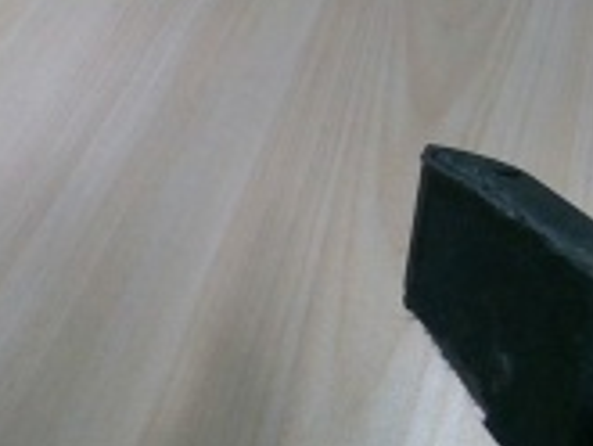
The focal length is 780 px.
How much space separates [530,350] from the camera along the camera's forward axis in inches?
3.47

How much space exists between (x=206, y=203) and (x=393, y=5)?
9.3cm

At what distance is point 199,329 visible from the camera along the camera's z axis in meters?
0.173

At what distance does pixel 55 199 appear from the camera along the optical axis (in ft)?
0.604

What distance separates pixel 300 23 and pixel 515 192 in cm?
14.8

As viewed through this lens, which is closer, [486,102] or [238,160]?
[238,160]

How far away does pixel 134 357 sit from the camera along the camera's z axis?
0.545 feet

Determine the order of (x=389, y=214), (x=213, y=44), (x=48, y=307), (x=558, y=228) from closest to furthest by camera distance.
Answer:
(x=558, y=228) → (x=48, y=307) → (x=389, y=214) → (x=213, y=44)

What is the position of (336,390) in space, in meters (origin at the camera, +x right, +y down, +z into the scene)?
(0.007, 0.034, 0.171)

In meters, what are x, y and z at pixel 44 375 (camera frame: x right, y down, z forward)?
(-0.053, 0.032, 0.160)

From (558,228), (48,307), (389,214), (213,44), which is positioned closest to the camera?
(558,228)

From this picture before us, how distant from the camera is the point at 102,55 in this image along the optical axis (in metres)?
0.213

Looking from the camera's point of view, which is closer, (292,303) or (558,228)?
(558,228)

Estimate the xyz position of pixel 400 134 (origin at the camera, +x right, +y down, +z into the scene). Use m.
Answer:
(0.026, -0.023, 0.213)

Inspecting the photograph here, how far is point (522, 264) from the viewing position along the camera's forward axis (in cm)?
8.9

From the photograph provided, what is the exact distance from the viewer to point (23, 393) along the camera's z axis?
157 mm

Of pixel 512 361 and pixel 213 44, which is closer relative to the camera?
pixel 512 361

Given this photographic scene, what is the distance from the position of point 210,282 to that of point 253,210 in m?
0.023

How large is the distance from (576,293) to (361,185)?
12.2 cm

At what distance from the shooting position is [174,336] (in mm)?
170

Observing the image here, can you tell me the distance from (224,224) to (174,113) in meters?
0.037

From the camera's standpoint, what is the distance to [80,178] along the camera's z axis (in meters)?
0.189

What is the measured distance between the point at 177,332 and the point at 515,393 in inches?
3.67
